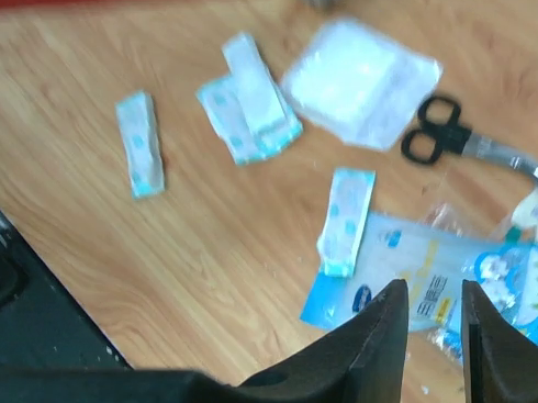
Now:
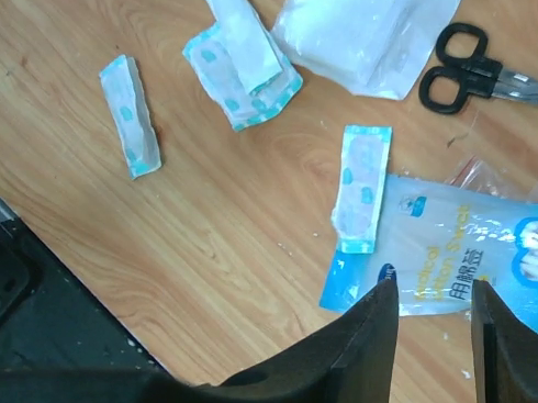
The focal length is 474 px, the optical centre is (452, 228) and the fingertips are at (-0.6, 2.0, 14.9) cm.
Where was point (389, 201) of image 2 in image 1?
[369, 233]
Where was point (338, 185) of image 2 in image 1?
[325, 217]
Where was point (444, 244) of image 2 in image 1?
[414, 271]
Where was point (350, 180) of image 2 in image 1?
[336, 213]
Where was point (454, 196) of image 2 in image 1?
[425, 232]
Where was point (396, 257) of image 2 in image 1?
[372, 280]
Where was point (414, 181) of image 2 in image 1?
[391, 219]
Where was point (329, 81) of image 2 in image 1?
[325, 131]
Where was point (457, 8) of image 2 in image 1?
[437, 82]
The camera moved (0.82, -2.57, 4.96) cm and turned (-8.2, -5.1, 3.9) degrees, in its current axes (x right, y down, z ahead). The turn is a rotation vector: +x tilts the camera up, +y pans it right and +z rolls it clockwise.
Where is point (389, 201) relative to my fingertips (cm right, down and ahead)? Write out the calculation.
Match in image 1: (369, 233)
Lens distortion: small
Without the rotation = (369, 233) rotated by (8.2, 5.1, -3.9) degrees = (410, 169)
Disparity in y = 169 - 201 = -32 px
Pixels from centre = 169 - 228 = -59 px
Depth = (focal length · move down - pixels from centre · move ahead) / disparity = (474 · (-2.57) - (-59) · 4.96) / (-32) = (-1218.18 - (-292.64)) / (-32) = -925.54 / (-32) = 28.9 cm
Right of the camera = (x - centre x) · depth / focal length = (389 - 452) · 28.9 / 474 = -3.8 cm
Down from the camera = (y - centre y) · depth / focal length = (201 - 228) · 28.9 / 474 = -1.6 cm
From the fingertips = (right, down, depth) - fingertips = (-3.8, -1.6, 28.9) - (-0.6, 2.0, 14.9) = (-3.2, -3.6, 14.0) cm
Between the fingers? no
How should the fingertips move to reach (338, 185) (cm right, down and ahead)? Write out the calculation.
Match in image 1: (325, 217)
Lens distortion: small
Without the rotation = (325, 217) rotated by (8.2, 5.1, -3.9) degrees = (365, 157)
Disparity in y = 157 - 185 = -28 px
Pixels from centre = 157 - 228 = -71 px
Depth = (focal length · move down - pixels from centre · move ahead) / disparity = (474 · (-2.57) - (-71) · 4.96) / (-28) = (-1218.18 - (-352.16)) / (-28) = -866.02 / (-28) = 30.9 cm
Right of the camera = (x - centre x) · depth / focal length = (338 - 452) · 30.9 / 474 = -7.4 cm
Down from the camera = (y - centre y) · depth / focal length = (185 - 228) · 30.9 / 474 = -2.8 cm
From the fingertips = (right, down, depth) - fingertips = (-7.4, -2.8, 30.9) - (-0.6, 2.0, 14.9) = (-6.8, -4.8, 16.0) cm
Between the fingers? no
